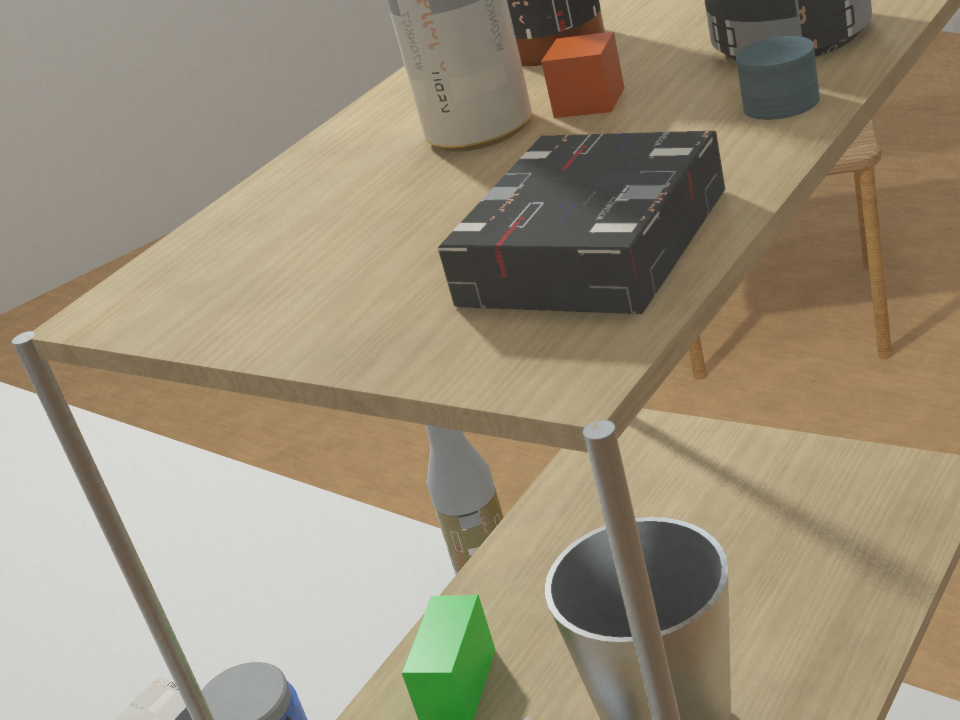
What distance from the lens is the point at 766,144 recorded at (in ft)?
1.872

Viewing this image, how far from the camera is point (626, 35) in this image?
2.382 ft

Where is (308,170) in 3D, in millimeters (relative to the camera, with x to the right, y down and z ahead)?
(-83, -92, 668)

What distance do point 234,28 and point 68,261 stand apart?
0.875 meters

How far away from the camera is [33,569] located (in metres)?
1.558

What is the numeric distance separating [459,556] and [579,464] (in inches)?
15.04

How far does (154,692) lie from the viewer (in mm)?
1216

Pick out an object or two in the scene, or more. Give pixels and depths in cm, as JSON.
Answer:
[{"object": "box", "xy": [585, 223], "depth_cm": 48.7}, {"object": "cylinder", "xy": [778, 77], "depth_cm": 57.9}]

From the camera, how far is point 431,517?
2.727 metres

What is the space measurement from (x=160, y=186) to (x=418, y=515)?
6.345ft

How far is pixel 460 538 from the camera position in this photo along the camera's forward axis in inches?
50.30

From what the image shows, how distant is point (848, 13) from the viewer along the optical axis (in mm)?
629

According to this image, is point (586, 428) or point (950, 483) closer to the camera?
point (586, 428)

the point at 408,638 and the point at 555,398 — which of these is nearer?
the point at 555,398

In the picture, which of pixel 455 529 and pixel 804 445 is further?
pixel 455 529

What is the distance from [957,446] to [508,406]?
7.425 feet

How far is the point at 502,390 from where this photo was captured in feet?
1.497

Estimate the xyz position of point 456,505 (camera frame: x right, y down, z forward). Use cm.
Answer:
(-2.1, 13.3, 125.6)
